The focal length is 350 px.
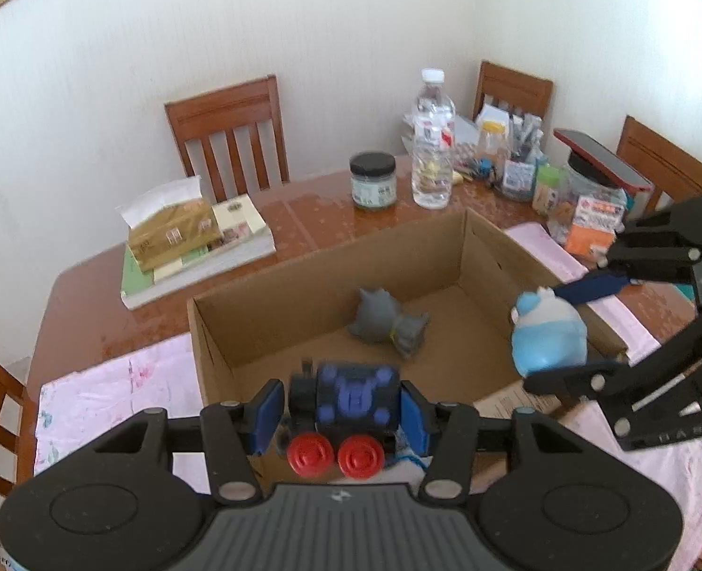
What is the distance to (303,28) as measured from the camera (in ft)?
3.21

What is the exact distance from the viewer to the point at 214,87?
38.97 inches

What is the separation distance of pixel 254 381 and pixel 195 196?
292mm

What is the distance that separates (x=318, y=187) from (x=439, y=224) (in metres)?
0.34

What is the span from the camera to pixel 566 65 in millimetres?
888

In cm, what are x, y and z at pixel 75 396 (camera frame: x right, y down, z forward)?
(-32.8, 12.8, 30.6)

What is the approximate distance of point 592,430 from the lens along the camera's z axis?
0.845 ft

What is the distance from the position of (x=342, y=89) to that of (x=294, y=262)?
113.9cm

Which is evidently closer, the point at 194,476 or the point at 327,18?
the point at 194,476

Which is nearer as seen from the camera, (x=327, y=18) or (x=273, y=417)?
(x=273, y=417)

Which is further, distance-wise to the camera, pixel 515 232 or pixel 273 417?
pixel 515 232

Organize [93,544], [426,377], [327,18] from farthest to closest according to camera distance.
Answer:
[327,18] → [426,377] → [93,544]

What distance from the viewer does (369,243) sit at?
317 millimetres

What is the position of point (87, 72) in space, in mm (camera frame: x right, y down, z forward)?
(-841, -712, 737)

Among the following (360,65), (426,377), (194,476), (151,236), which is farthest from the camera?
(360,65)

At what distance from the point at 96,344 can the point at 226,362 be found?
21.8 cm

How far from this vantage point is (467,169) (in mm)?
628

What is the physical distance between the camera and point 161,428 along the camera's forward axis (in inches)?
3.00

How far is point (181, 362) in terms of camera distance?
1.126 ft

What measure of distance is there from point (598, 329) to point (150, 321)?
486 millimetres

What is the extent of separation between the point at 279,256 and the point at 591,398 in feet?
1.38

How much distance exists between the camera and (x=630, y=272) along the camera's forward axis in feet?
0.48

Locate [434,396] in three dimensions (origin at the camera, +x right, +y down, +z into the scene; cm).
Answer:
(7.8, 10.2, 30.7)
